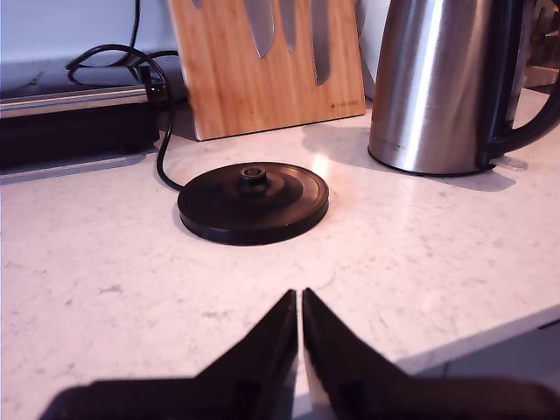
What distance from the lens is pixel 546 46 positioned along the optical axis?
964 mm

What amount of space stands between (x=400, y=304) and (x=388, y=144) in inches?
9.81

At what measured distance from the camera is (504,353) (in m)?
0.265

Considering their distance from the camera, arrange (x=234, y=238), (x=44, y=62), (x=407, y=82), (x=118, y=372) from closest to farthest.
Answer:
(x=118, y=372)
(x=234, y=238)
(x=407, y=82)
(x=44, y=62)

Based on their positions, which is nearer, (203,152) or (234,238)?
(234,238)

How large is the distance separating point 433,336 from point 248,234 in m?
0.168

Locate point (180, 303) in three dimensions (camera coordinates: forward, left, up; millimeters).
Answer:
(288, 79, -62)

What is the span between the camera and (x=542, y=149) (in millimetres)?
521

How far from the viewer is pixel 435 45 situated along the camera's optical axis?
1.328 ft

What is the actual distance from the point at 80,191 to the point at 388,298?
1.191 ft

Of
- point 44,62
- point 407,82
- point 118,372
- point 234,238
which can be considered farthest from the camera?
point 44,62

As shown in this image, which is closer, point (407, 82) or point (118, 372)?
point (118, 372)

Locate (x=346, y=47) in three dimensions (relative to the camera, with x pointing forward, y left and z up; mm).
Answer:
(642, -92, 276)

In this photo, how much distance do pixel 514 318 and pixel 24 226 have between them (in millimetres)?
432

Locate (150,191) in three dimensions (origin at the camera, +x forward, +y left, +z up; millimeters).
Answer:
(448, 157, 31)

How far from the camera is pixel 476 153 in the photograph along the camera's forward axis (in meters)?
0.445

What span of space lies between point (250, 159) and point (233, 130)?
0.102 m

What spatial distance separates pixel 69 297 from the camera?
0.295 m

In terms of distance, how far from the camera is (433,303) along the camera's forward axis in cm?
28.0

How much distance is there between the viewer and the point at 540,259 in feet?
1.053

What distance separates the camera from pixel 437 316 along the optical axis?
0.269m

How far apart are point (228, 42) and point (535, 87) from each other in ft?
2.410

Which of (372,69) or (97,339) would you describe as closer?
(97,339)
